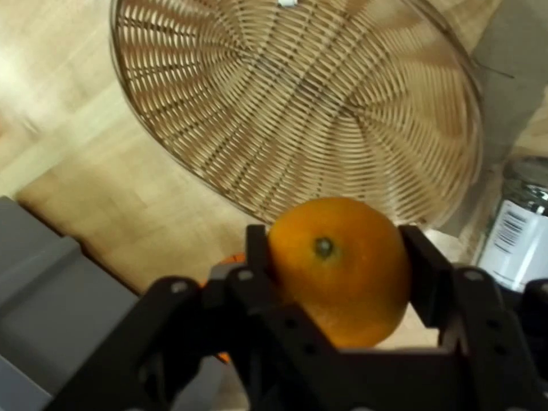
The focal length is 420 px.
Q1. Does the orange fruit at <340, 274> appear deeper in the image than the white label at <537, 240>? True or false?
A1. False.

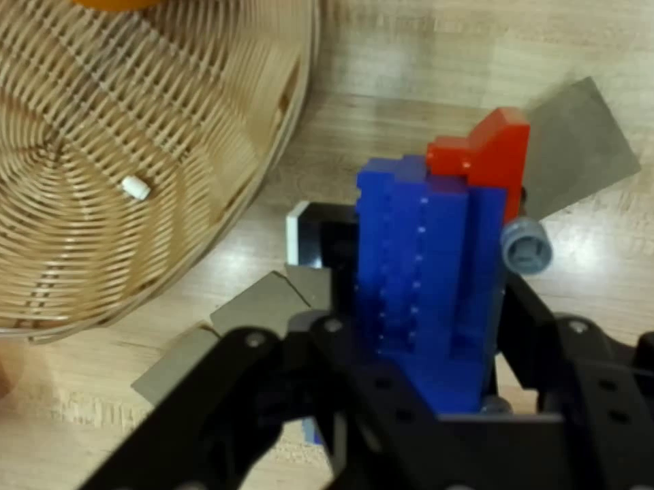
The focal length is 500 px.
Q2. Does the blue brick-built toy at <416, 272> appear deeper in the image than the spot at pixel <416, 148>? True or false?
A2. False.

